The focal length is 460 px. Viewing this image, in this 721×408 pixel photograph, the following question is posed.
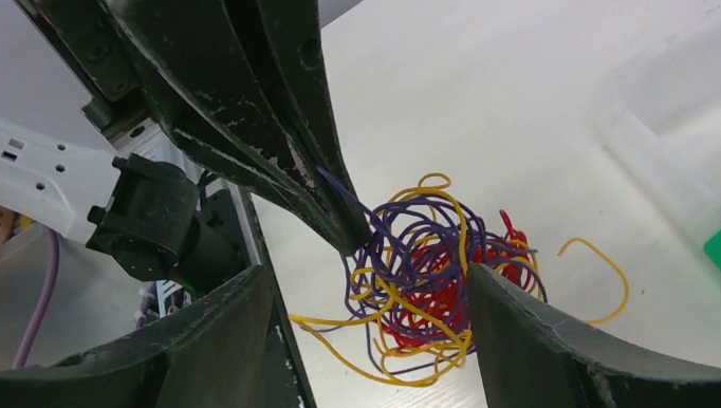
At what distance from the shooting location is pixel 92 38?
0.354 ft

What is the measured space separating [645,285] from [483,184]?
148 millimetres

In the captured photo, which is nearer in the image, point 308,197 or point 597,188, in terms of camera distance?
point 308,197

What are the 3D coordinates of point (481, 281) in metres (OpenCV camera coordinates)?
(0.034, 0.022, 0.127)

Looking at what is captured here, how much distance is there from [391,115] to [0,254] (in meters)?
0.621

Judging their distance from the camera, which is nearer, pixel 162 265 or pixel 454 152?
pixel 162 265

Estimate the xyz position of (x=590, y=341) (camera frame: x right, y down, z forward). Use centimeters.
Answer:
(4.2, 2.5, 8.1)

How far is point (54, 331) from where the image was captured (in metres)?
0.543

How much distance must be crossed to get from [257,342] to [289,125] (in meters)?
0.065

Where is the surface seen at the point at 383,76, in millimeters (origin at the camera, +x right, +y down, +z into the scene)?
(26, -145, 527)

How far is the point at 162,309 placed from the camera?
0.485m

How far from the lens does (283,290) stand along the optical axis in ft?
1.421

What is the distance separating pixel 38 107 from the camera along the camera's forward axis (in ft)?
1.996

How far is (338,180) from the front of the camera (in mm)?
158

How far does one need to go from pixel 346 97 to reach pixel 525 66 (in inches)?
7.84

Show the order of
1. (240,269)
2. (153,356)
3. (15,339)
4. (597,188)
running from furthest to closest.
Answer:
(15,339)
(240,269)
(597,188)
(153,356)

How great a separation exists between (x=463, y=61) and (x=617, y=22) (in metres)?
0.146

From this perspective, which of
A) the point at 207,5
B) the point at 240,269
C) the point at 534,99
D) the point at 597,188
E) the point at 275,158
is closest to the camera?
the point at 207,5

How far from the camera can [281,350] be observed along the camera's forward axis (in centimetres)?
39.7

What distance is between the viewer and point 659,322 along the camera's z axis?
28.9 centimetres

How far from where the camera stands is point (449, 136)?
44.1 centimetres

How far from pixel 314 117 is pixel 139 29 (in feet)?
0.194
